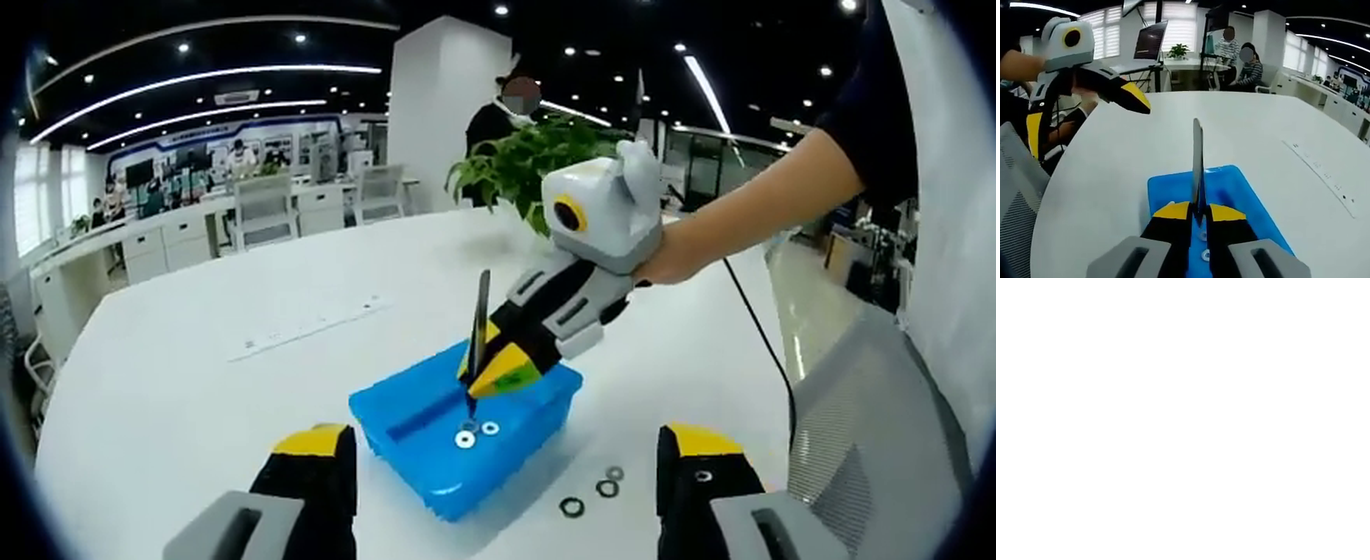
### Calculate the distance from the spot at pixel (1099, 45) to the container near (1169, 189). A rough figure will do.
4822 mm

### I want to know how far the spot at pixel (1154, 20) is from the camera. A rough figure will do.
3103 mm

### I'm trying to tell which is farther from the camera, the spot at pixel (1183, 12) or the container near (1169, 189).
the spot at pixel (1183, 12)

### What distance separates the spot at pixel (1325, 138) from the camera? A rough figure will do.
363 mm

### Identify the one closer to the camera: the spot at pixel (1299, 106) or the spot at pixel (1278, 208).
the spot at pixel (1278, 208)

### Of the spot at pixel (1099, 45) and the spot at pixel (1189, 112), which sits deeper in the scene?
the spot at pixel (1099, 45)

